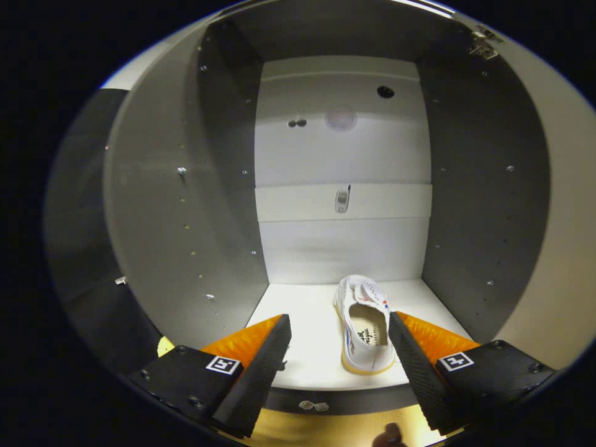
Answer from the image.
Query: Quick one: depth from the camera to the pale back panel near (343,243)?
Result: about 396 millimeters
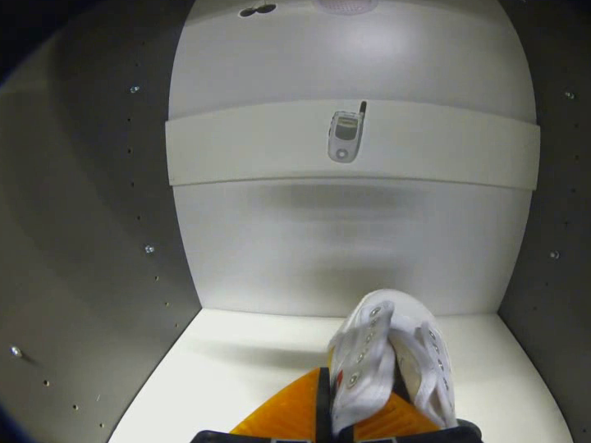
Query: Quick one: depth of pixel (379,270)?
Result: about 237 millimeters
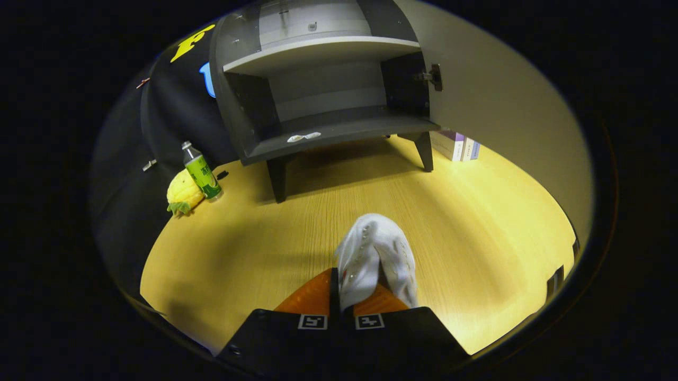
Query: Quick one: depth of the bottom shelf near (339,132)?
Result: about 257 millimeters
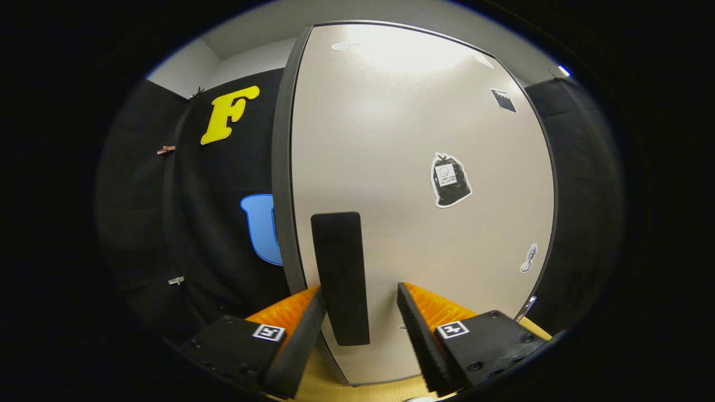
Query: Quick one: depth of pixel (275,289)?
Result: about 596 millimeters
